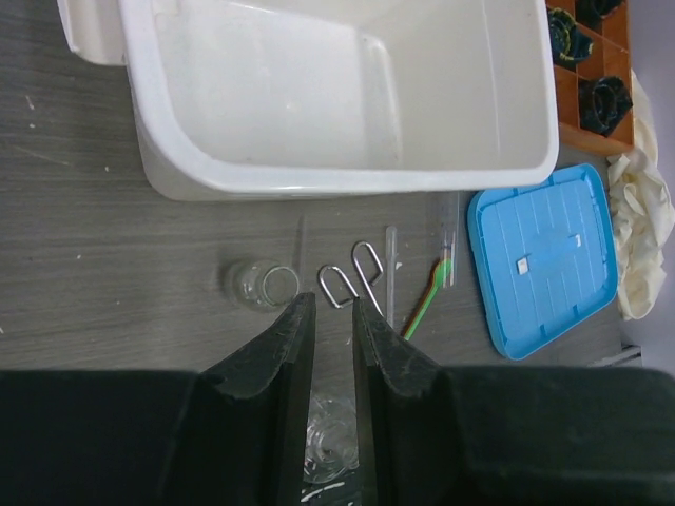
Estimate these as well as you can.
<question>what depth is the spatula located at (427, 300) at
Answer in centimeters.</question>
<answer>49.1 cm</answer>
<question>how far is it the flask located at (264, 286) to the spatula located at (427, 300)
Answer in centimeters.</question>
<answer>24.3 cm</answer>
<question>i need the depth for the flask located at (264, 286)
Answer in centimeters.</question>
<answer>31.3 cm</answer>
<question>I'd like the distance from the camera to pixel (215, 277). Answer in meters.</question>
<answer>0.370 m</answer>
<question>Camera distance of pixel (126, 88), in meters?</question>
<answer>0.338 m</answer>
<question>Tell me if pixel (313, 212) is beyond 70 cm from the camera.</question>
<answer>no</answer>
